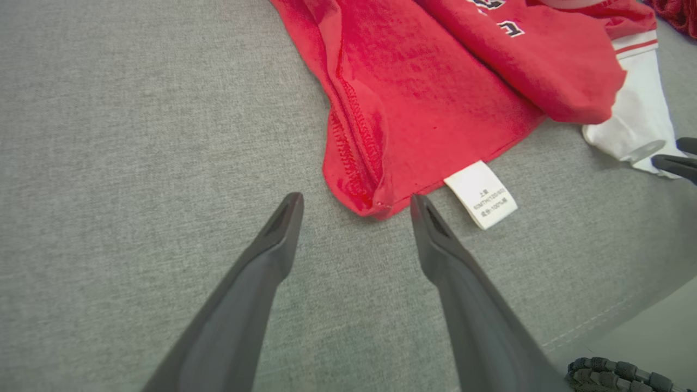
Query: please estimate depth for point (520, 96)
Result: 15.7 cm
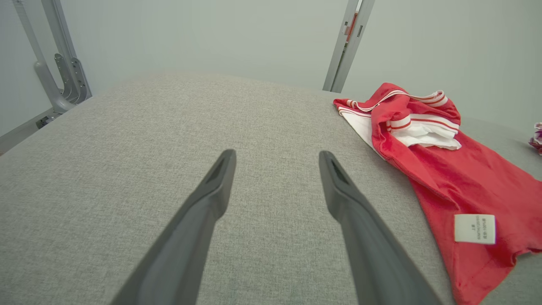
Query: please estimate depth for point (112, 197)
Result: 19.2 cm
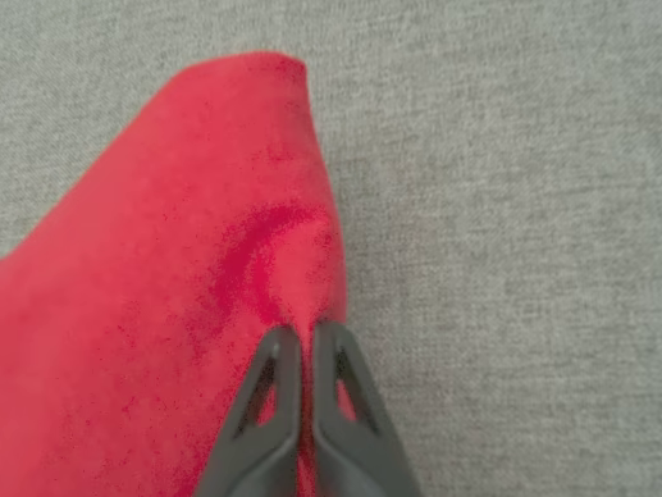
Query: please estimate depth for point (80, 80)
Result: 19.2 cm
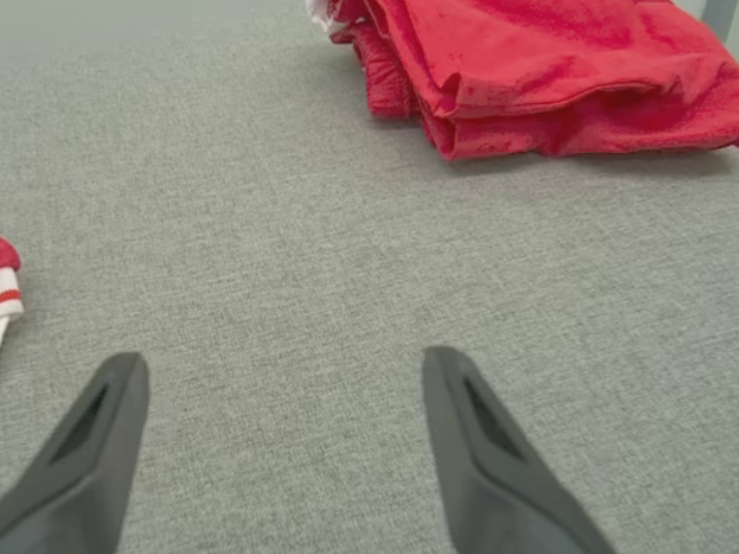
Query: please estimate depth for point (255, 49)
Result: 38.9 cm
